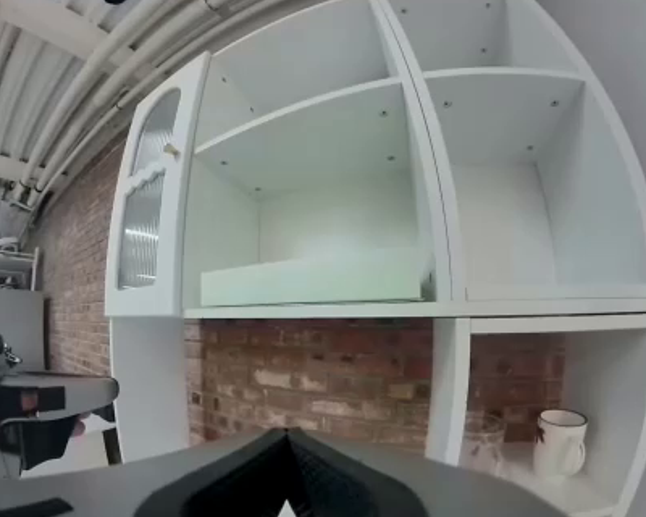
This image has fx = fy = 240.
Does the shelf at pixel x=438, y=176 fall at a range of less than 7.5 inches from the camera? Yes or no?
Answer:
no
distance from camera to pixel x=123, y=430?
Answer:
15.6 inches
How far back from the lens is pixel x=367, y=133?
Answer:
17.2 inches
What's the distance between pixel x=215, y=100 and the shelf at pixel x=438, y=176?
Answer:
21.4 inches
is pixel x=461, y=194 behind pixel x=302, y=231 depth-wise
Yes or no?
Answer:
no
